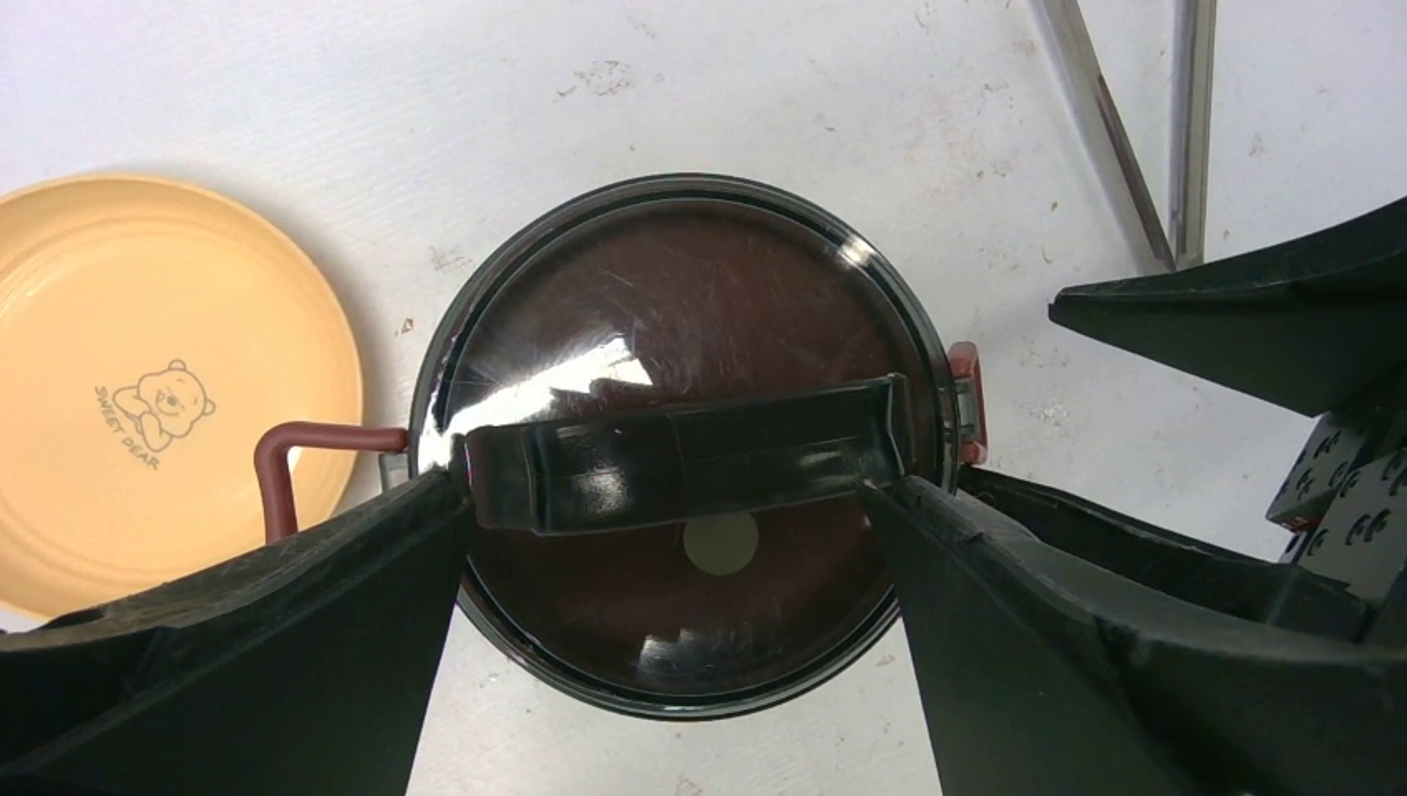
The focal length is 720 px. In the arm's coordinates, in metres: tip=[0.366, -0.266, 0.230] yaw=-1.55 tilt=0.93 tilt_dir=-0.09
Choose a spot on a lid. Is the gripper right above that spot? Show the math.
Lid: pixel (686, 291)
Spot straight below the gripper: (675, 488)
Offset right in the picture ≈ 0.006 m
Offset up in the picture ≈ 0.047 m
Picture right, in the arm's axes = (cos(yaw), sin(yaw)) = (cos(-1.55), sin(-1.55)) = (0.021, -1.000)
Picture up, in the arm's axes = (-sin(yaw), cos(yaw)) = (1.000, 0.021)
Move = offset right × picture right + offset up × picture up = 0.006 × (0.021, -1.000) + 0.047 × (1.000, 0.021) = (0.047, -0.005) m
Target = tip + move = (0.366, -0.266) + (0.047, -0.005) = (0.413, -0.271) m
Distance to move = √(0.047² + (-0.005)²) = 0.047 m
Lined up (within 0.02 m)? 0.047 ≥ 0.02, so no
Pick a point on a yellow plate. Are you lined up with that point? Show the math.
Yellow plate: pixel (178, 347)
Spot straight below the gripper: (675, 488)
Offset right in the picture ≈ -0.213 m
Offset up in the picture ≈ 0.049 m
Picture right, in the arm's axes = (cos(yaw), sin(yaw)) = (cos(-1.55), sin(-1.55)) = (0.021, -1.000)
Picture up, in the arm's axes = (-sin(yaw), cos(yaw)) = (1.000, 0.021)
Move = offset right × picture right + offset up × picture up = -0.213 × (0.021, -1.000) + 0.049 × (1.000, 0.021) = (0.045, 0.214) m
Target = tip + move = (0.366, -0.266) + (0.045, 0.214) = (0.411, -0.052) m
Distance to move = √(0.045² + 0.214²) = 0.219 m
Lined up (within 0.02 m)? 0.219 ≥ 0.02, so no
